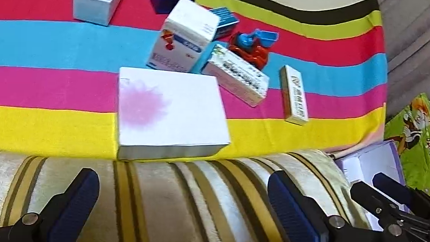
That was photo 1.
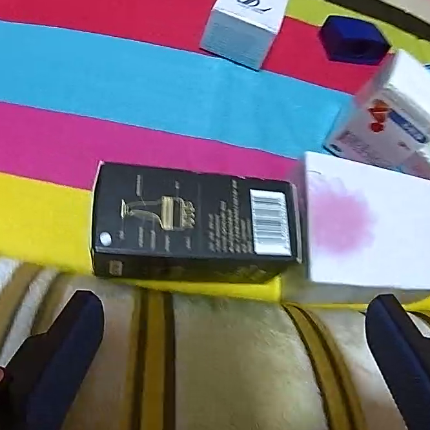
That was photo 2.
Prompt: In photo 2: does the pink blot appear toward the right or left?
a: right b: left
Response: a

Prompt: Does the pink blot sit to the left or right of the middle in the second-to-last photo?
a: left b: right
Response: a

